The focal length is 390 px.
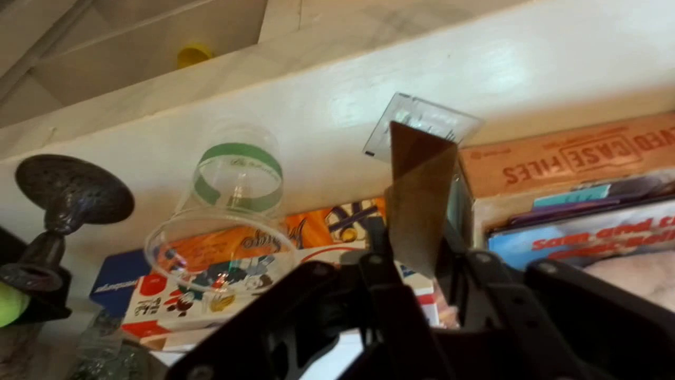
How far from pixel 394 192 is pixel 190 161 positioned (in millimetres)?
236

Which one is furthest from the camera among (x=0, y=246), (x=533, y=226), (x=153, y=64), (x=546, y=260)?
(x=153, y=64)

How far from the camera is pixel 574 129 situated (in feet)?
1.00

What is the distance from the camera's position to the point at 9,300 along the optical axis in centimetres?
40.8

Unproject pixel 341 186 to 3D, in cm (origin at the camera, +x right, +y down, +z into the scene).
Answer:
(0.2, -0.5, 35.2)

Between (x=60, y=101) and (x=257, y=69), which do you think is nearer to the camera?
(x=257, y=69)

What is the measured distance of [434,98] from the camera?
282mm

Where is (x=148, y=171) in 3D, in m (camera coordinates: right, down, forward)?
(-0.164, -0.018, 0.332)

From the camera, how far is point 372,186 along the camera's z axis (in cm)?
35.1

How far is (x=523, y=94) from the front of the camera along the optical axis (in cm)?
28.1

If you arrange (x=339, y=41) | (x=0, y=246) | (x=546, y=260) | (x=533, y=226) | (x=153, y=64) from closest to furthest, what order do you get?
1. (x=546, y=260)
2. (x=339, y=41)
3. (x=533, y=226)
4. (x=0, y=246)
5. (x=153, y=64)

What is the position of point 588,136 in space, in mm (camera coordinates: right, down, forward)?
(190, -42, 295)

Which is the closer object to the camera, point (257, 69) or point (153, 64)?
point (257, 69)

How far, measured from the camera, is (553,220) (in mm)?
299

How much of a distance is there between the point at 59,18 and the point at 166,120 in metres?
0.64

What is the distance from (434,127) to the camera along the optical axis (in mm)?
297

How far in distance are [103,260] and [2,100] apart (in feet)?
1.34

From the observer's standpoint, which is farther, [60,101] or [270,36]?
[60,101]

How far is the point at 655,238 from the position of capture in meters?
0.31

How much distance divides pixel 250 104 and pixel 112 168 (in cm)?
14.2

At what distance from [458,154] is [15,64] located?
29.14 inches

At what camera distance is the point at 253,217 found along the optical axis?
0.23 metres

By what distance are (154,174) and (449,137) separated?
0.820 feet
